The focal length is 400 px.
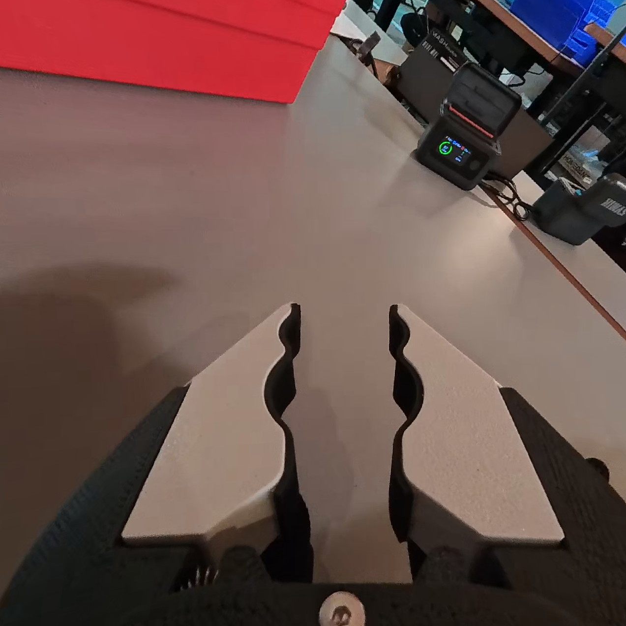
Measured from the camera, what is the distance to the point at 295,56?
33.8cm

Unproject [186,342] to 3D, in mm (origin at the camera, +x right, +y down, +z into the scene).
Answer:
(-56, 14, 184)

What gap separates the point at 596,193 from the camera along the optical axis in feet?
1.336

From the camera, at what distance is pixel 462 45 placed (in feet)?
8.213

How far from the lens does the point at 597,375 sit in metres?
0.314

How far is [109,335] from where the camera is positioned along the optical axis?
0.172m

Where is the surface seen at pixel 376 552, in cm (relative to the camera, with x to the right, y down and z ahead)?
(2.7, 10.0, 15.5)

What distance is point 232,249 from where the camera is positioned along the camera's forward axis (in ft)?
0.765

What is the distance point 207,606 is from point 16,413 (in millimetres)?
126

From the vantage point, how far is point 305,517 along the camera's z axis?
0.502 feet

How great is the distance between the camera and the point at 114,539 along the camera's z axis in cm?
6.3

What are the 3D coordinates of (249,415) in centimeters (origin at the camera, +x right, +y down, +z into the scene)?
(-1.3, 2.3, 8.6)

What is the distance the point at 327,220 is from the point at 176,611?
0.264 metres

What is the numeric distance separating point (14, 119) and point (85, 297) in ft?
0.396

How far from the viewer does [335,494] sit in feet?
0.539
